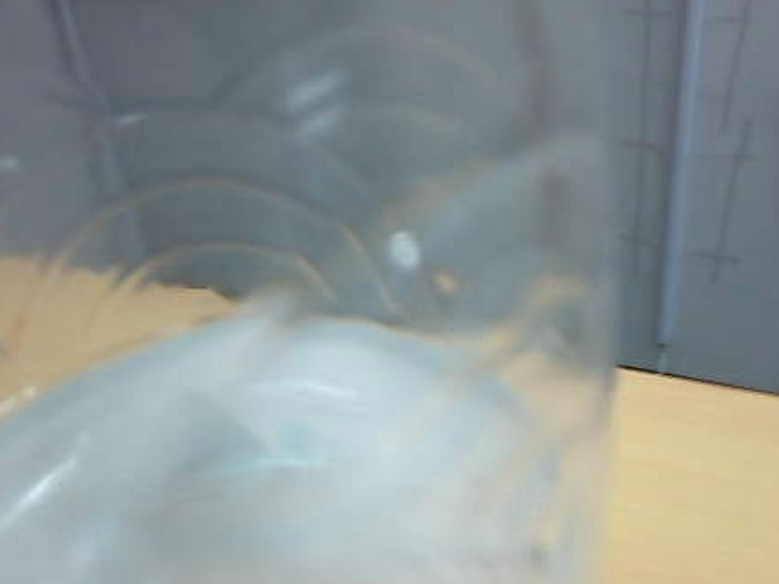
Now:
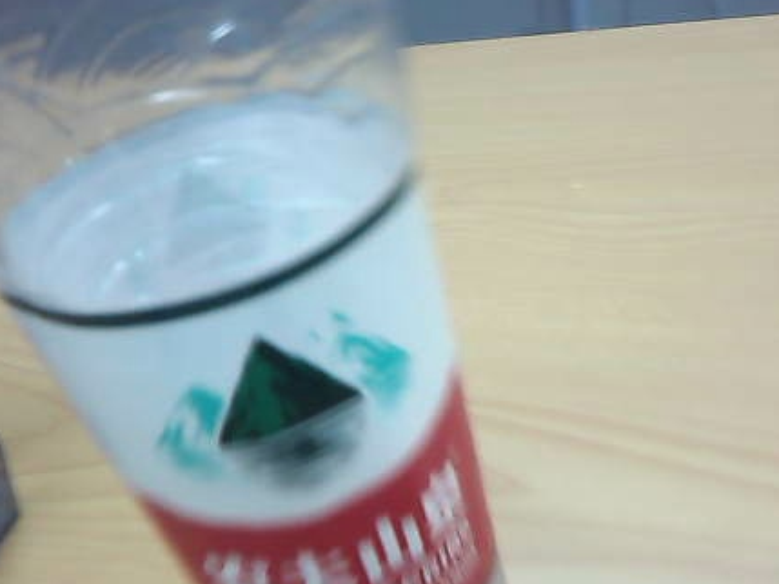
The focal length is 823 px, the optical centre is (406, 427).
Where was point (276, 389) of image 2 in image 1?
out of view
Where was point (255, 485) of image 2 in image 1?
out of view
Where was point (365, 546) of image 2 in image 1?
out of view
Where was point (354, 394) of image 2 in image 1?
out of view
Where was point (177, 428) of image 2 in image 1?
out of view
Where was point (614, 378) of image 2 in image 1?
out of view
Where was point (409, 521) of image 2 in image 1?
out of view
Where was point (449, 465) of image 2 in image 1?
out of view
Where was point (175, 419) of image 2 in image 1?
out of view
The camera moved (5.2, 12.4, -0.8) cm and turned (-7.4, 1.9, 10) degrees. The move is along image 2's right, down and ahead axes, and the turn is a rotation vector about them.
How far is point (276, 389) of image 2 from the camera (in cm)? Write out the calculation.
Match in image 1: out of view, so can't triangulate
Depth ≈ 11.2 cm
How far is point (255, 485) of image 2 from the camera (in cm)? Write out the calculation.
Match in image 1: out of view, so can't triangulate
Depth ≈ 12.3 cm
